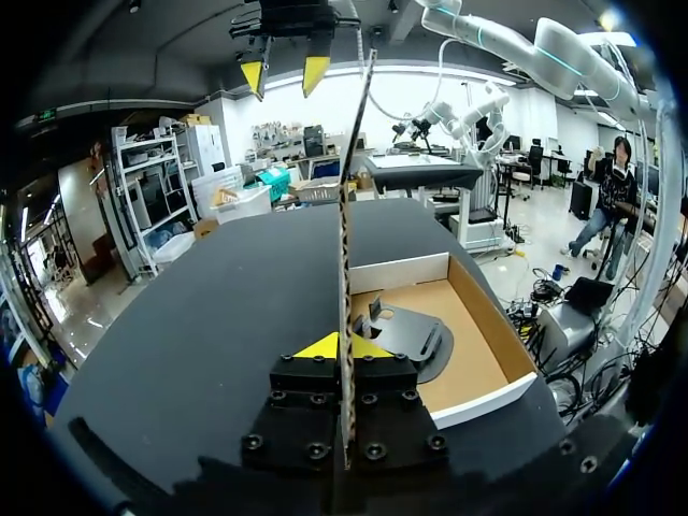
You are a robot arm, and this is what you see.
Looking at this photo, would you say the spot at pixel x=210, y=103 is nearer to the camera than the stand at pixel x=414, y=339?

no

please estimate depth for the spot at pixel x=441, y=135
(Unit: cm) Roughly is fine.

393

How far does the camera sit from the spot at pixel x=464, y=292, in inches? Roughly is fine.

9

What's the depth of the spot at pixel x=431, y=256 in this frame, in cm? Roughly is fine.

25

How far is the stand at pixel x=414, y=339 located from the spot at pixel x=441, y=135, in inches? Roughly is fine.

192

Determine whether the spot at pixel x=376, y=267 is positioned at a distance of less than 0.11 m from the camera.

no

